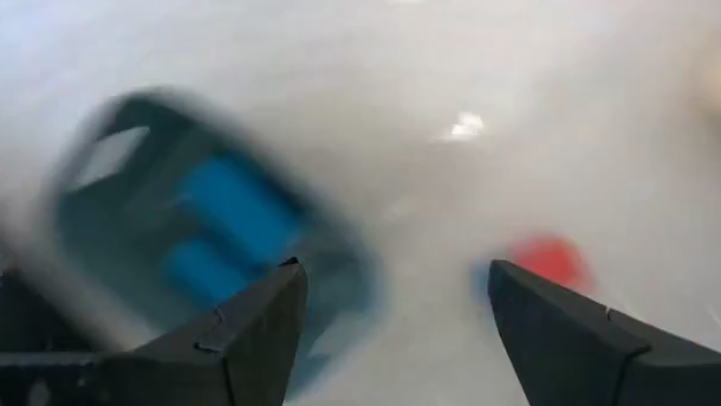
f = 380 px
(1) Now determine: the grey-blue bin at (124,169) or point (13,161), which is farther from the camera? Don't guess: give can't see it if it isn't shown.
Solution: point (13,161)
